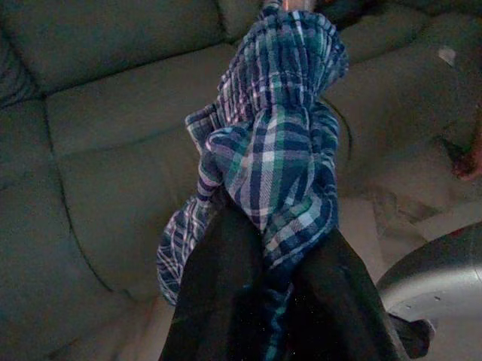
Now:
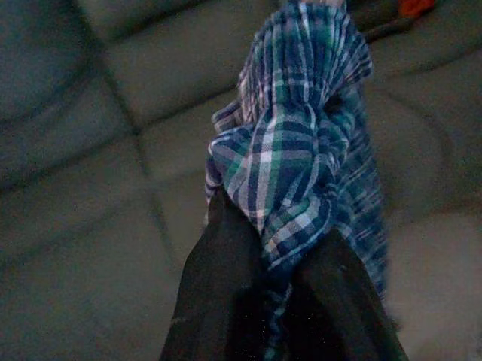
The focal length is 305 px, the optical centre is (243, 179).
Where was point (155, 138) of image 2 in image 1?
[65, 105]
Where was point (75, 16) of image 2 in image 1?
out of view
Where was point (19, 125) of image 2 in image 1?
out of view
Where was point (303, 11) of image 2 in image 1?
moved
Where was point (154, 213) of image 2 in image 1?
[58, 188]
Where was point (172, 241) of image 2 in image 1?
[78, 219]
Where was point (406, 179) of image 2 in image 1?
hidden
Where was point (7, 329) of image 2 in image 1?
out of view
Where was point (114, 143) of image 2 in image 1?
[13, 105]
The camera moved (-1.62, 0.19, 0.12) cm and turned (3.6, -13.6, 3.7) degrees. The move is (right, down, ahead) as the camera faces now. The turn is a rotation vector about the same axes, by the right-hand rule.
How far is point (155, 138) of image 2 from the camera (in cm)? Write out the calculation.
Match in image 1: (65, 105)
Lens distortion: small
Without the rotation = (65, 105) rotated by (-3.6, 13.6, -3.7) degrees = (150, 139)
Shift in x = 150 - 155 = -5 px, too small to triangulate
Depth ≈ 79.3 cm
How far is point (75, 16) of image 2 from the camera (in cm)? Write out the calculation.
Match in image 1: out of view, so can't triangulate
Depth ≈ 78.3 cm
